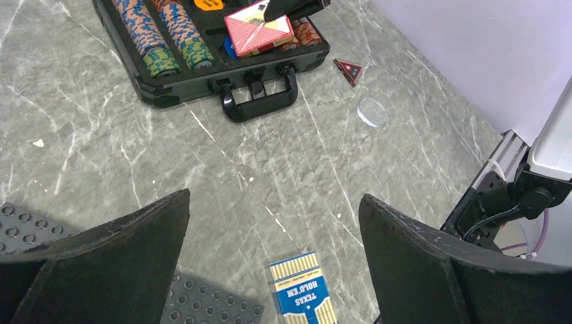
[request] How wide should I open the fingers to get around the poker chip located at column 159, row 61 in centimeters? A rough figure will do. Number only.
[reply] 4
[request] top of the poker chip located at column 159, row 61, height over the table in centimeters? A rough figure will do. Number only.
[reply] 7
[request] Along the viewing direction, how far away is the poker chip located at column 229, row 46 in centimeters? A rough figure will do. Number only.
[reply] 46
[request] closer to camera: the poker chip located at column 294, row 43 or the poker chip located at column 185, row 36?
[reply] poker chip located at column 185, row 36
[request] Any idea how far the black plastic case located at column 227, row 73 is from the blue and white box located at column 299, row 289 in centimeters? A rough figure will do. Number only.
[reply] 31
